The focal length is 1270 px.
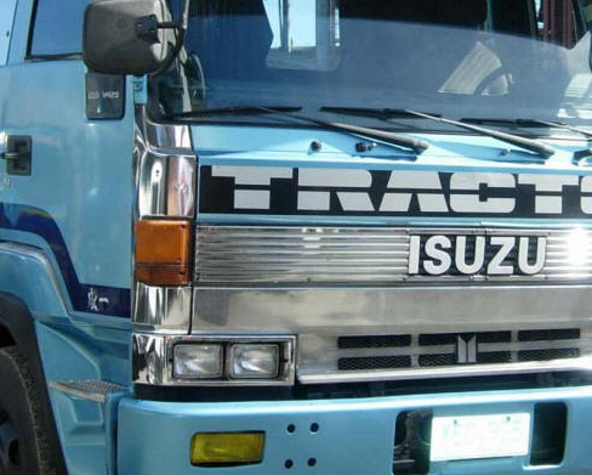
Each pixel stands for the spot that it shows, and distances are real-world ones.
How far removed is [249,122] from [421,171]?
0.55m

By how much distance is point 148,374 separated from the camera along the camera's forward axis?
143 inches

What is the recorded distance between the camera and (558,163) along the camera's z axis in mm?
4147

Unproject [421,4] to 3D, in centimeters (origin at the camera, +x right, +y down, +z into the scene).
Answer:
(43, -79, 431)

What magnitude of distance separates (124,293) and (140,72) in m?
0.66

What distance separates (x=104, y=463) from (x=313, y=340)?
0.72 metres

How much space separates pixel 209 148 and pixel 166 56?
0.29 meters

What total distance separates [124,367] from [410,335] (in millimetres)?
881

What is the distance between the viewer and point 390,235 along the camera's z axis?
12.7 feet

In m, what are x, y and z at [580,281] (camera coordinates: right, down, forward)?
(0.93, 0.14, 4.18)

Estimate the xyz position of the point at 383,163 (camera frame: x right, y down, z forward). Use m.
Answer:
(0.27, -0.22, 3.85)

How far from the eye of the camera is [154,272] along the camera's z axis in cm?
363

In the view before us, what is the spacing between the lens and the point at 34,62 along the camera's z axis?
4425 mm

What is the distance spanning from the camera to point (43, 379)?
4.08 m

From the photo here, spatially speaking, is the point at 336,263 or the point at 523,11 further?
the point at 523,11

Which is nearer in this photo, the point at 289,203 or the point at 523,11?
the point at 289,203

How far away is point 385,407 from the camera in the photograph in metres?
3.73

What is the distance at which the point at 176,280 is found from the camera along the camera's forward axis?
3.62 metres

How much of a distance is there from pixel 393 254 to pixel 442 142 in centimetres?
40

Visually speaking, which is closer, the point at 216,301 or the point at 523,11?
the point at 216,301

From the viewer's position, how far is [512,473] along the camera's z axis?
396cm
